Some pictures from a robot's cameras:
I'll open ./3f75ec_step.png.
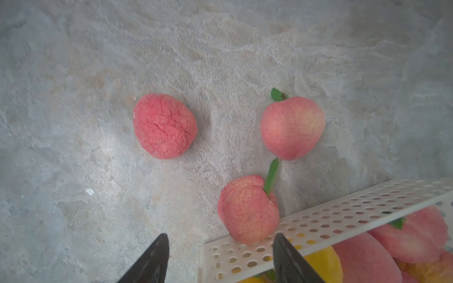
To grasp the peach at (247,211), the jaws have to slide right.
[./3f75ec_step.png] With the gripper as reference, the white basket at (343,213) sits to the right.
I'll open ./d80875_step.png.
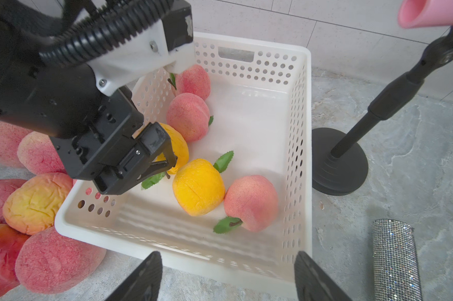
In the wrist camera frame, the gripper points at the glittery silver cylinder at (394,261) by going down.
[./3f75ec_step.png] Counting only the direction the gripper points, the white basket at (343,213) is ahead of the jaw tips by 6.5 centimetres.
